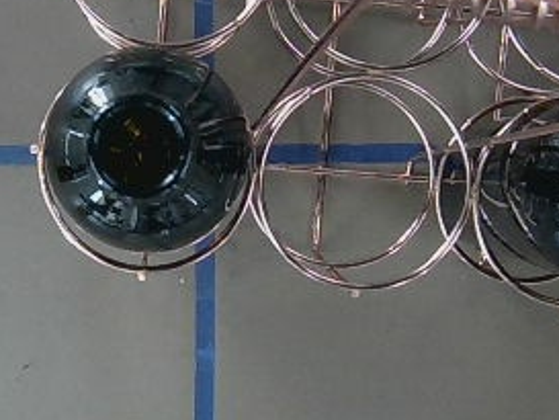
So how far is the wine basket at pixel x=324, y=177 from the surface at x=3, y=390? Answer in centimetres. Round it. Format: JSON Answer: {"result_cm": 20}
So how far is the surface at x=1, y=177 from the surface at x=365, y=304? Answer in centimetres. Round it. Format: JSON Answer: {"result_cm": 20}
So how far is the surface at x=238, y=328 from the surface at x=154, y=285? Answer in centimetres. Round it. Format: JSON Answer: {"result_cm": 5}
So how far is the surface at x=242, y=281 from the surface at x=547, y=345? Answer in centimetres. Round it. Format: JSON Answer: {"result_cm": 16}
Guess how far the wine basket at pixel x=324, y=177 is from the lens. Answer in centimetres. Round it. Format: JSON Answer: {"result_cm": 48}
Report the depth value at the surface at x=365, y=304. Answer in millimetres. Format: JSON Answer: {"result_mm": 495}
